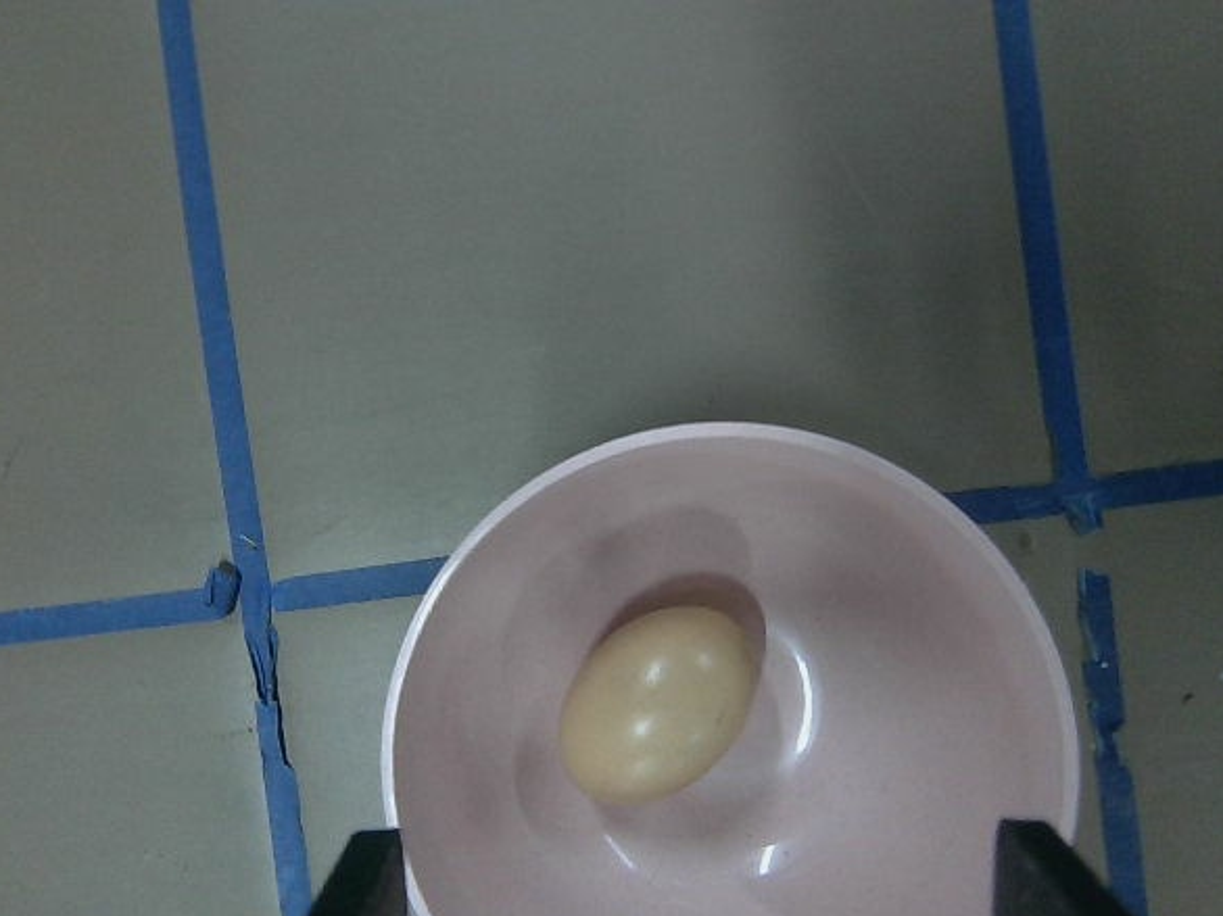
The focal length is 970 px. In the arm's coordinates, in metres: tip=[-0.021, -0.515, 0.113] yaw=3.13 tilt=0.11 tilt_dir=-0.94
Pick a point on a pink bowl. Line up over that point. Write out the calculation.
Pink bowl: at (823, 866)
Going straight down, the gripper lands at: (689, 731)
Error right in the image ≈ 0.036 m
Error up in the image ≈ -0.043 m
Image right, in the arm's axes = (cos(yaw), sin(yaw)) = (cos(3.13), sin(3.13)) = (-1.000, 0.012)
Image up, in the arm's axes = (-sin(yaw), cos(yaw)) = (-0.012, -1.000)
Move = error right * image right + error up * image up = 0.036 * (-1.000, 0.012) + (-0.043) * (-0.012, -1.000) = (-0.035, 0.043) m
Target = tip + move = (-0.021, -0.515) + (-0.035, 0.043) = (-0.056, -0.472) m
Distance to move = sqrt((-0.035)^2 + 0.043^2) = 0.055 m
Already lined up (within 0.02 m)? 0.055 >= 0.02, so no
